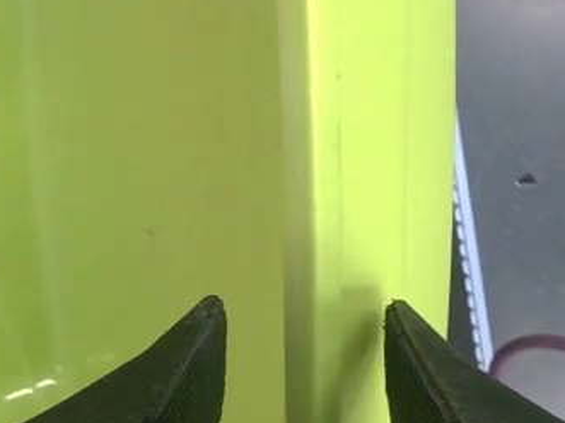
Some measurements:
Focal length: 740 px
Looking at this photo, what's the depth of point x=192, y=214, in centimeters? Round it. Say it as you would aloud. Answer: twenty-five centimetres
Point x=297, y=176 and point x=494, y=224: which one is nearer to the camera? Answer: point x=297, y=176
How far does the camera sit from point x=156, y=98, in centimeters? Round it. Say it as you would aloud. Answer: twenty-six centimetres
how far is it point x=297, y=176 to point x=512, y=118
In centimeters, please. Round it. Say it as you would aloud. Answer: thirty-six centimetres
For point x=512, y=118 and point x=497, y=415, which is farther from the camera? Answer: point x=512, y=118
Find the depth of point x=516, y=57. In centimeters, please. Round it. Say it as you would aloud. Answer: forty-five centimetres
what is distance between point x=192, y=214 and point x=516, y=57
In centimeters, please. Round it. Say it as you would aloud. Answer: twenty-eight centimetres
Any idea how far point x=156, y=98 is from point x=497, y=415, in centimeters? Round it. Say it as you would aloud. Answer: nineteen centimetres
